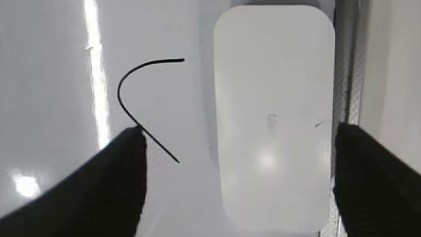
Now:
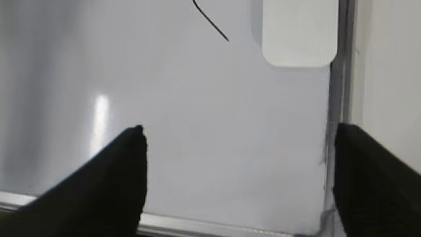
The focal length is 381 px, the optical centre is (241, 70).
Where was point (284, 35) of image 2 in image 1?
[251, 190]
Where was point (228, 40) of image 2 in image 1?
[177, 161]
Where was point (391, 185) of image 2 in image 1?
on the gripper
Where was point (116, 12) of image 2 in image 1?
[18, 113]
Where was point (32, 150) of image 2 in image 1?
out of view
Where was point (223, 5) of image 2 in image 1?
[164, 112]
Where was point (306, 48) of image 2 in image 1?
[284, 210]
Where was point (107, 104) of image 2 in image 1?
hidden
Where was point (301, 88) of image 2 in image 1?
[280, 229]
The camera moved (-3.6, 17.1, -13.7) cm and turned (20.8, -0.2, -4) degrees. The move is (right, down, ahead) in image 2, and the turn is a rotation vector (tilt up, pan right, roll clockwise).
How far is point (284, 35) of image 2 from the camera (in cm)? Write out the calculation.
In image 1: (251, 190)
Lens distortion: small
Without the rotation = (251, 190) rotated by (-20.8, 0.2, 4) degrees = (239, 371)
Shift in y = 371 - 35 = 336 px
Pixels from centre = 371 - 70 = 301 px
Depth = (focal length * move down - pixels from centre * move ahead) / shift = (381 * 17.1 - 301 * (-13.7)) / 336 = (6515.1 - (-4123.7)) / 336 = 10638.8 / 336 = 31.7 cm
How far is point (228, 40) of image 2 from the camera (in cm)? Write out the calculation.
In image 1: (177, 161)
Lens distortion: small
Without the rotation = (177, 161) rotated by (-20.8, 0.2, 4) degrees = (155, 323)
Shift in y = 323 - 40 = 283 px
Pixels from centre = 323 - 70 = 253 px
Depth = (focal length * move down - pixels from centre * move ahead) / shift = (381 * 17.1 - 253 * (-13.7)) / 283 = (6515.1 - (-3466.1)) / 283 = 9981.2 / 283 = 35.3 cm
